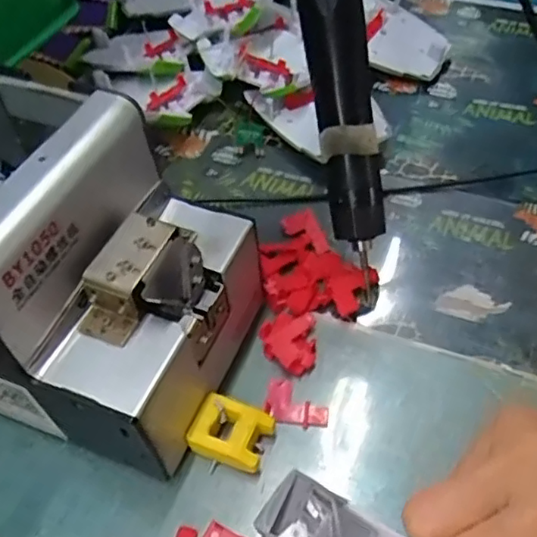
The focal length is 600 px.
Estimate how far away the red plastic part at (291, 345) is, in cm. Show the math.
Endpoints: (287, 312), (288, 374)
True span: about 3.7 cm
Span in the image = sqrt((288 - 287)^2 + (374 - 312)^2) = 62 px
Distance = focal length * true span / span in the image = 600 * 3.7 / 62 = 35.8 cm
